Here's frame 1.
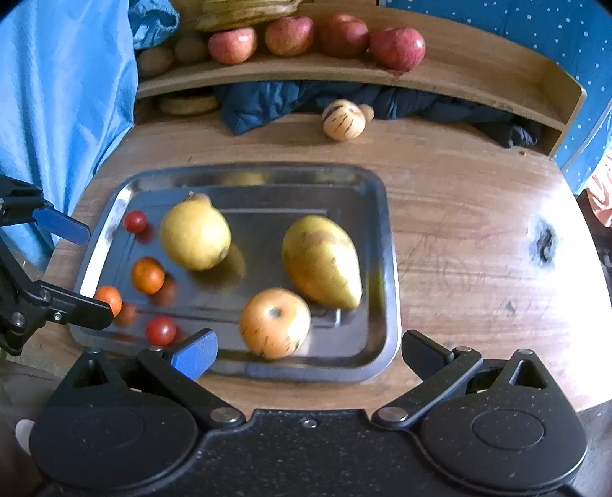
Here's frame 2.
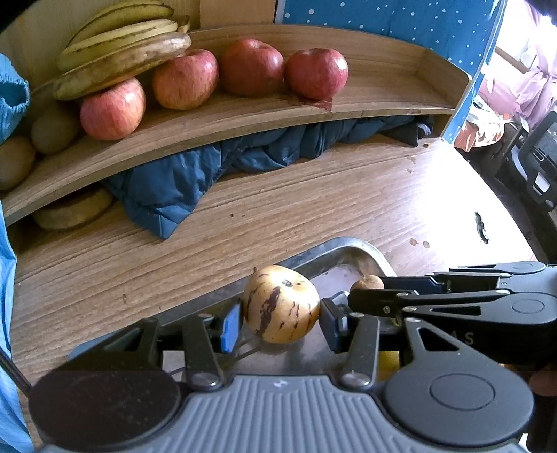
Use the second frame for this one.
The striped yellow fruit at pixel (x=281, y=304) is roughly 4.5 cm across.
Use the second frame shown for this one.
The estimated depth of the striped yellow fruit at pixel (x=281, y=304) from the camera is 13.6 cm.
